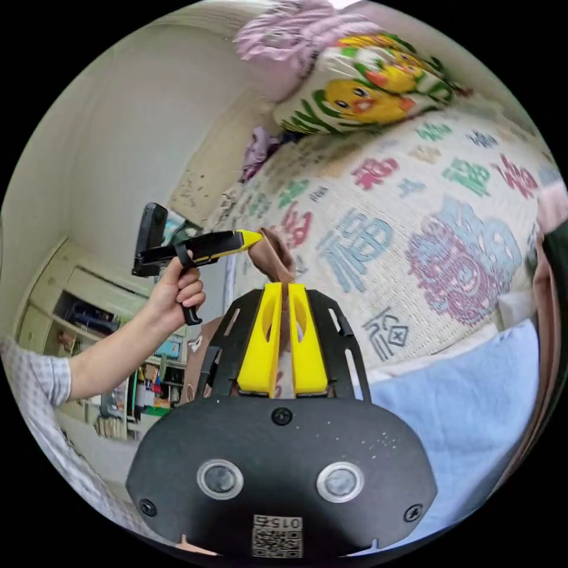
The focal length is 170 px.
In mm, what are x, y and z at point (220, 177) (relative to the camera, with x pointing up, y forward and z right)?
(1318, 1631, -771)

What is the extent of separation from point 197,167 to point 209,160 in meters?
0.170

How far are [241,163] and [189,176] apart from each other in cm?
67.4

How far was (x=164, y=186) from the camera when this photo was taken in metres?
1.597

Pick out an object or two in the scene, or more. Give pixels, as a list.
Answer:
- brown sleeve (274, 256)

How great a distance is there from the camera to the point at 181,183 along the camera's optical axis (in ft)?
5.306

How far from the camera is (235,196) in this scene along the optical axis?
1.428m

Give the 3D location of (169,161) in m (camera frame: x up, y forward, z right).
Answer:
(1.572, 1.396, -1.435)

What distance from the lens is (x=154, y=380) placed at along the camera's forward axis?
186.7 centimetres

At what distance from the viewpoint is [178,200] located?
1748mm

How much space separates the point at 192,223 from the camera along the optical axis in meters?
1.966

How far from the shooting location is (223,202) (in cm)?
146.6

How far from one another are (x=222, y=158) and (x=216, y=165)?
4.51 inches

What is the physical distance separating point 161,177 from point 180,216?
597 millimetres

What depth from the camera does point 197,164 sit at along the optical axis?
1.498 metres
